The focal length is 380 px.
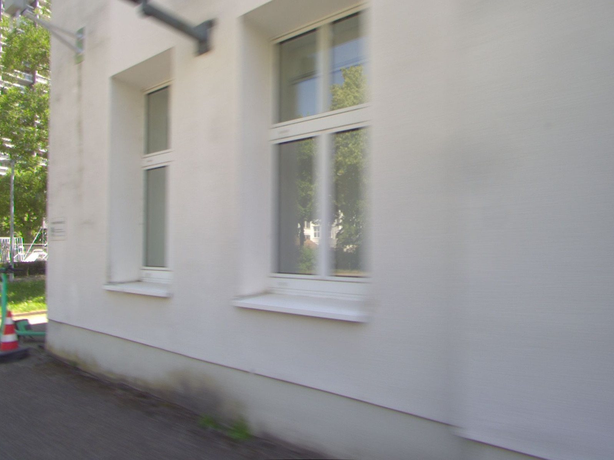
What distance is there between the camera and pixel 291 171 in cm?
379

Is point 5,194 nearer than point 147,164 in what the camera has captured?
No

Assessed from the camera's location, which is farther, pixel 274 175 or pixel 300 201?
pixel 300 201

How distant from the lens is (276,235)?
11.0 feet

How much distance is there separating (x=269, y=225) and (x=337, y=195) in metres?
0.68

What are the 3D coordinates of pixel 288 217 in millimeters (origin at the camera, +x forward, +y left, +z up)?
(3703, 182, 115)

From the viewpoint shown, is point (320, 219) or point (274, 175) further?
point (274, 175)

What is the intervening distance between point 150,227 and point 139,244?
0.75 ft

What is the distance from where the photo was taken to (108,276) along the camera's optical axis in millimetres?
4211

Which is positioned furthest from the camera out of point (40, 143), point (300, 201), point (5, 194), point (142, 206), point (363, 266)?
point (5, 194)

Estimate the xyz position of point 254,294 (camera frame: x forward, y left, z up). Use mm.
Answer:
(3187, 444, -531)

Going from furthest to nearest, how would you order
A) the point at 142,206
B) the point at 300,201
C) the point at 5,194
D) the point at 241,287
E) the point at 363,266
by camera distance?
the point at 5,194 > the point at 142,206 > the point at 300,201 > the point at 363,266 > the point at 241,287

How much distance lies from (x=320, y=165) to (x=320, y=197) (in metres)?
0.26

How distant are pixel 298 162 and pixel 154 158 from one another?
6.68 ft

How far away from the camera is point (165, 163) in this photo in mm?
4334

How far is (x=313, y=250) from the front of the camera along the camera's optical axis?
371cm

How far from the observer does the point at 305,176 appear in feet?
12.4

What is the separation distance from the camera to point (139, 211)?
4.52 metres

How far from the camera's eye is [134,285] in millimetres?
4431

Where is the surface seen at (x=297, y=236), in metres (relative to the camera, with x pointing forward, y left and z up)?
(3.81, 0.09, -0.06)

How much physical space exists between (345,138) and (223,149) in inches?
40.7

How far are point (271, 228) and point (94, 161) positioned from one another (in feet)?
8.44

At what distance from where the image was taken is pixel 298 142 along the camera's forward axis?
326 cm
